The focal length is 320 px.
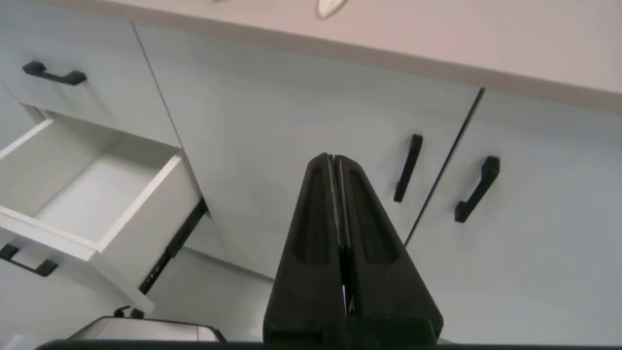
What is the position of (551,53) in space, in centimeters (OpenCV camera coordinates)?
(24.1, -12.2, 31.4)

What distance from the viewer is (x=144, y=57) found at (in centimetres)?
41.0

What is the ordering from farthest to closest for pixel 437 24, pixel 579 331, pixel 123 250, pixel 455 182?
pixel 579 331 > pixel 123 250 > pixel 455 182 > pixel 437 24

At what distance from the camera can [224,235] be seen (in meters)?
0.756

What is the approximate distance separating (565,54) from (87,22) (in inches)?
21.42

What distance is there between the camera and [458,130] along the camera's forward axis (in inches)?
14.08

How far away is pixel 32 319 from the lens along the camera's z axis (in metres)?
0.868

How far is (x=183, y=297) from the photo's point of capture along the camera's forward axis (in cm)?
91.2

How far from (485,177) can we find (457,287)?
1.093 feet

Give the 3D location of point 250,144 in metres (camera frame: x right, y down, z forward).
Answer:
(-0.089, -0.047, 0.475)

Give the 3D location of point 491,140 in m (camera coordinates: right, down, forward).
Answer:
(0.202, -0.040, 0.353)

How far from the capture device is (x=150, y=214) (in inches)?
21.31

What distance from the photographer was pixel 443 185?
16.84 inches

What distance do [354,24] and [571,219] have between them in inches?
14.38

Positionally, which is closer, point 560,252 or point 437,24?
point 437,24

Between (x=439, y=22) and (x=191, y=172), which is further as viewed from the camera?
(x=191, y=172)

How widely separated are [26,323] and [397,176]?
1067mm

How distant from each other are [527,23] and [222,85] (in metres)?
0.359

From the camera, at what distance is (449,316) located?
28.67 inches

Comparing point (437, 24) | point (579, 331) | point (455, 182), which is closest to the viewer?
point (437, 24)

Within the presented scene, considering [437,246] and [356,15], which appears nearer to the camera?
[356,15]

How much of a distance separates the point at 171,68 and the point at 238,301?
2.321ft

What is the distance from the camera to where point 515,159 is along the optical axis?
363 mm
